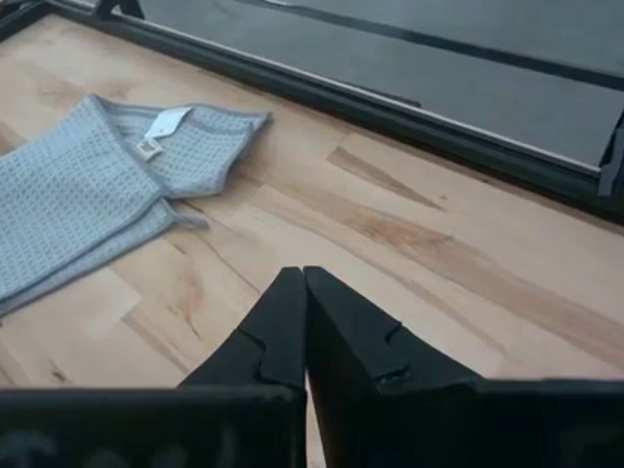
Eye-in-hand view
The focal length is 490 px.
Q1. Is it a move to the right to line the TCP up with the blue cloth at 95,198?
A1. no

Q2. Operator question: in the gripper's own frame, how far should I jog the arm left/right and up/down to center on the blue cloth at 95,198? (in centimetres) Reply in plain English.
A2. Move the gripper 14.2 cm to the left and 8.6 cm down.

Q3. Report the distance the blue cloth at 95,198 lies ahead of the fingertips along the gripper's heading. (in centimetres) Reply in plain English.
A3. Still 28.7 cm.

